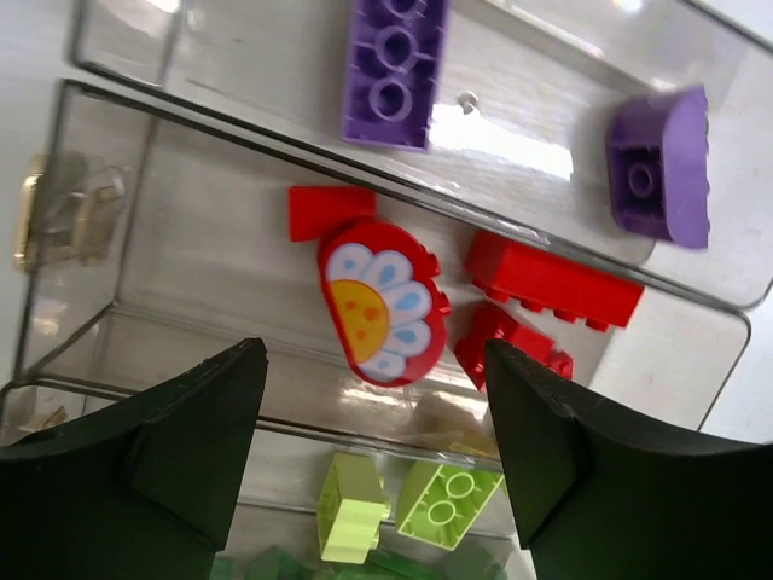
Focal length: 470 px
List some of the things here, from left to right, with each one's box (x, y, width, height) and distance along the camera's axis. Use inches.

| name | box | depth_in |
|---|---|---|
| clear plastic box | [16, 81, 733, 389] | 7.1 |
| clear plastic box | [71, 0, 702, 307] | 7.6 |
| red toy brick | [287, 186, 89, 56] | 7.1 |
| red flower toy block | [289, 187, 162, 200] | 6.6 |
| light green toy brick | [316, 453, 74, 111] | 7.6 |
| purple toy brick | [342, 0, 109, 151] | 6.3 |
| light green toy brick | [396, 462, 108, 88] | 8.3 |
| red flower toy block | [454, 302, 119, 91] | 7.6 |
| red toy brick | [465, 231, 179, 100] | 6.9 |
| purple toy brick | [608, 86, 101, 163] | 7.0 |

